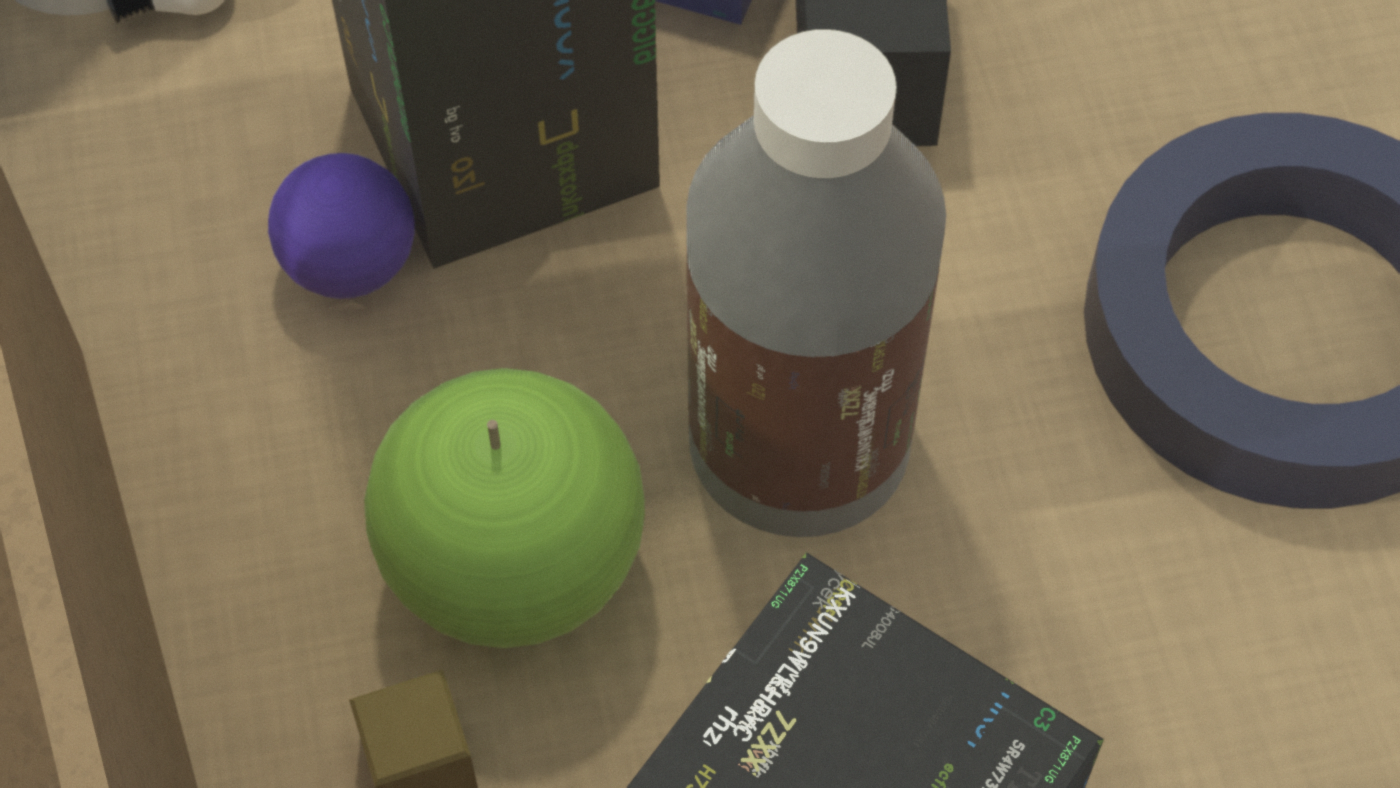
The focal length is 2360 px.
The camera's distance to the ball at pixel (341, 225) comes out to 62.8 centimetres.
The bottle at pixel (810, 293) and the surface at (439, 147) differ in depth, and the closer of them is the bottle at pixel (810, 293).
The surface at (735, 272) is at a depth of 53.0 centimetres.
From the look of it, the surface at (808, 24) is 65.2 centimetres from the camera.
